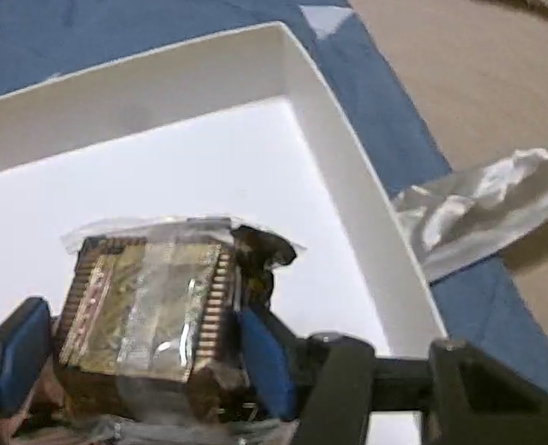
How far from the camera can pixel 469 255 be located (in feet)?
0.874

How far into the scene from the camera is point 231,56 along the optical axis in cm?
31.3

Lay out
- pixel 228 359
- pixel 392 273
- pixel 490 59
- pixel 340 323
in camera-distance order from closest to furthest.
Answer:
pixel 228 359 → pixel 392 273 → pixel 340 323 → pixel 490 59

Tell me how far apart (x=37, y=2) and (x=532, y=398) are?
466 millimetres

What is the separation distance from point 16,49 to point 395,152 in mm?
293

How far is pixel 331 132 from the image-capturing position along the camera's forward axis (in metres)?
0.277

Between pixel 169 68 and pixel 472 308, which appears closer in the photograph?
pixel 472 308

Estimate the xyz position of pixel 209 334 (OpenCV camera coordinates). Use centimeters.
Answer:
(-1.3, 2.4, 11.8)

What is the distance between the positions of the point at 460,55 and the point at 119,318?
333 millimetres

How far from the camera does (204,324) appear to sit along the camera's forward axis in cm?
11.9

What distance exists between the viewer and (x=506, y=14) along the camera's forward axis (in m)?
0.397

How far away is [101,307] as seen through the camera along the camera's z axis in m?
0.125

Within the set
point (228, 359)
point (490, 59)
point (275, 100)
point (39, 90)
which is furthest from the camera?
point (490, 59)

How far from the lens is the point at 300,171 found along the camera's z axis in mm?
307

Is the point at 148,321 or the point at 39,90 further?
the point at 39,90

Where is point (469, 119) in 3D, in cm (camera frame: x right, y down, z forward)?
(12.7, -6.3, 33.9)

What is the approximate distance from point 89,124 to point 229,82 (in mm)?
88

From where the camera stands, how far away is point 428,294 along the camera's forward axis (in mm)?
201

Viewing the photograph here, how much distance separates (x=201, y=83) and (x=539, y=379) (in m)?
0.243

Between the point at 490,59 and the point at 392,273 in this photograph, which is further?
the point at 490,59

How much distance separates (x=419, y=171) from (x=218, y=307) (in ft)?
0.688

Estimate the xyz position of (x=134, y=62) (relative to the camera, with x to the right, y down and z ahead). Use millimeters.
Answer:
(-77, -91, 299)

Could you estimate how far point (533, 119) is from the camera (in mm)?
337
